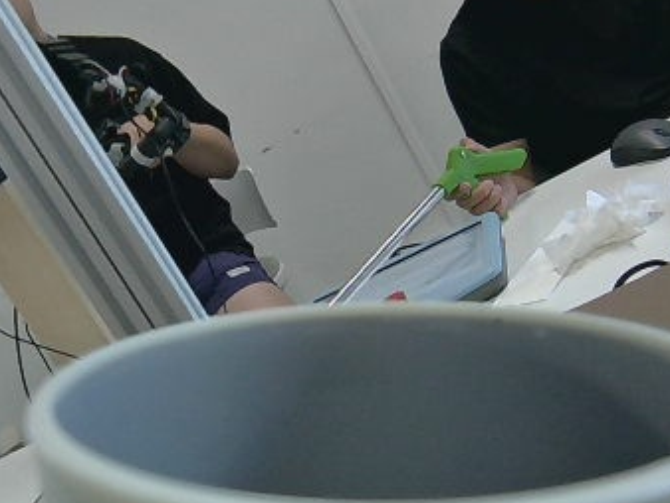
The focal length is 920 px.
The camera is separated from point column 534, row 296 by 99.1 centimeters.
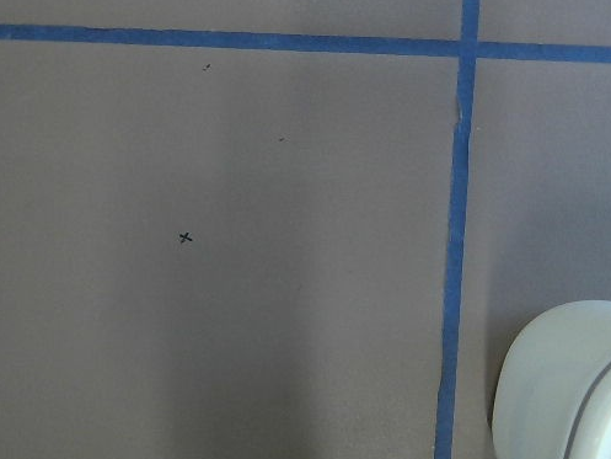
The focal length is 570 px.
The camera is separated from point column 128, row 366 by 36.2 centimeters.
